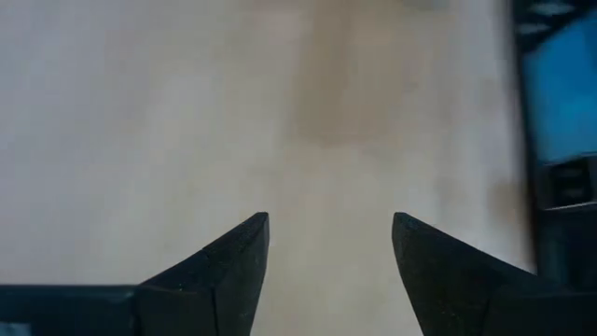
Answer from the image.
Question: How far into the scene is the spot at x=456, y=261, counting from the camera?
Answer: 7 cm

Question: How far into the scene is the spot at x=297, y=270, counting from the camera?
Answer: 21 cm

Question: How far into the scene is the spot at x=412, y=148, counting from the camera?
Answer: 27 cm

